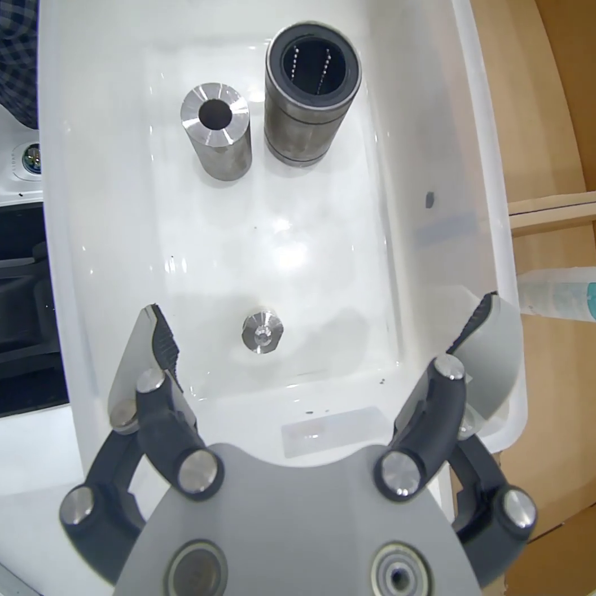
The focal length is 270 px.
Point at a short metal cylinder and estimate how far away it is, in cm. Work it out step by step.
Location: (214, 112)
Opposite edges: (186, 133), (250, 130)
Apparent size = sqrt((250 - 186)^2 + (133 - 130)^2) = 64 px
True size: about 3.5 cm
Depth = focal length * true size / apparent size = 270 * 3.5 / 64 = 14.8 cm
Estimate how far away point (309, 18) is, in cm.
18.9
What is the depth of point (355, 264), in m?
0.21
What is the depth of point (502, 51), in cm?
23.2
